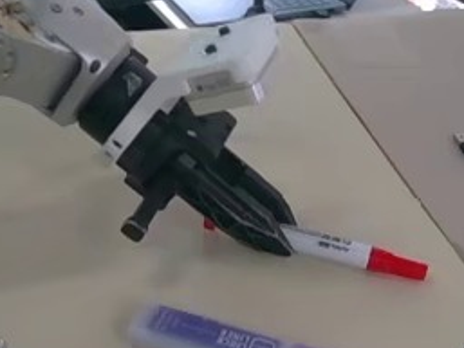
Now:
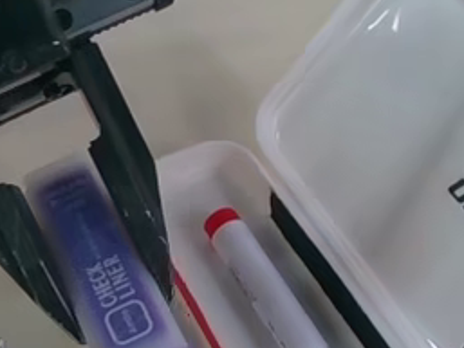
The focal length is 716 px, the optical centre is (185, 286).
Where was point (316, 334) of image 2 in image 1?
out of view
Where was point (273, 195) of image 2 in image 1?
out of view
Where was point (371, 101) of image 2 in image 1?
out of view
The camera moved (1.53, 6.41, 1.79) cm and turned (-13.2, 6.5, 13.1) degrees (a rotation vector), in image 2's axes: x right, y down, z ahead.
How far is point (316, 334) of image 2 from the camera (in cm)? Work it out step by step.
Match in image 1: out of view, so can't triangulate
Depth by eye ~ 23.0 cm
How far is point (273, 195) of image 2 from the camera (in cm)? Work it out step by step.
Match in image 1: out of view, so can't triangulate
Depth by eye ~ 26.0 cm
